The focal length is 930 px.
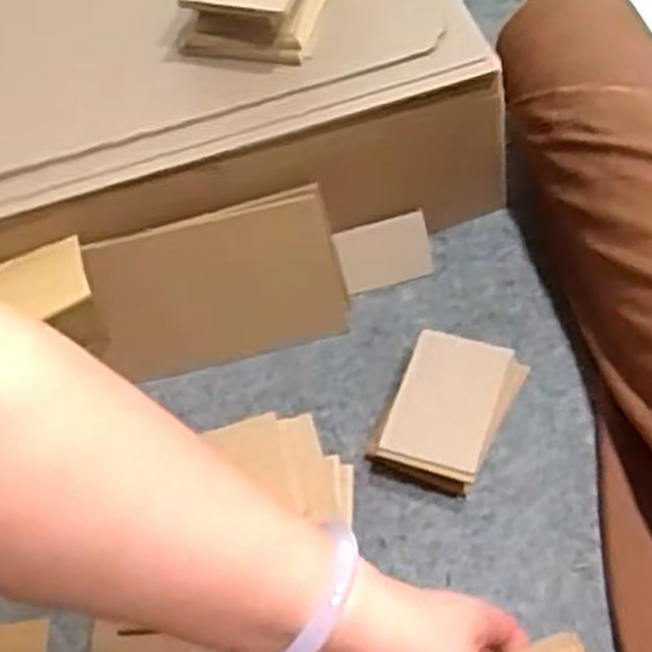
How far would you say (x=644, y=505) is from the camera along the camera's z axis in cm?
63.4

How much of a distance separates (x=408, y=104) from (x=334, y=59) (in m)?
0.07

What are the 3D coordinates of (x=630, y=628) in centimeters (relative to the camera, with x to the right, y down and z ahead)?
(19.3, 19.1, 57.6)

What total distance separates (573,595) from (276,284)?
11.56 inches

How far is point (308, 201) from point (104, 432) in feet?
0.98

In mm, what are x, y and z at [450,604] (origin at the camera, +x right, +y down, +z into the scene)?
(69, 152, 510)

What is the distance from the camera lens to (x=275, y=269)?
66.8cm

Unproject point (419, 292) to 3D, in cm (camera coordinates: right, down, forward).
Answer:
(7.7, -2.8, 75.0)

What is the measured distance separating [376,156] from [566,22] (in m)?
0.20

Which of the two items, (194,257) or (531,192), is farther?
(531,192)

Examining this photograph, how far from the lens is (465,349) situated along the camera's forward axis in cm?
66.9

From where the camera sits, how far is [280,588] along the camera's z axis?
43.4 centimetres

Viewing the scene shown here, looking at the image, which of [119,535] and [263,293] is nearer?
[119,535]

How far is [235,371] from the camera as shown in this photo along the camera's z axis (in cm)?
72.9

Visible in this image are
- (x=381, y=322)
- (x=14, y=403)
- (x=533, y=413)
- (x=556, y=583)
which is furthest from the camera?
(x=381, y=322)

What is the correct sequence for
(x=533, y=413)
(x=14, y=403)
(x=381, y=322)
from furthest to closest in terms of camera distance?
(x=381, y=322) → (x=533, y=413) → (x=14, y=403)

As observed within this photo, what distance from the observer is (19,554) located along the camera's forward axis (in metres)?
0.39

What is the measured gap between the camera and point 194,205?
66.9 cm

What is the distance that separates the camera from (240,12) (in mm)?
642

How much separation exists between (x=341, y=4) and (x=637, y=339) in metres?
0.33

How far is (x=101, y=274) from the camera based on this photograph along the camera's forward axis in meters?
0.64

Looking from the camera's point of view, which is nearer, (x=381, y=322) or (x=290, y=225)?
(x=290, y=225)

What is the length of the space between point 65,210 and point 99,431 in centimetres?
28.3
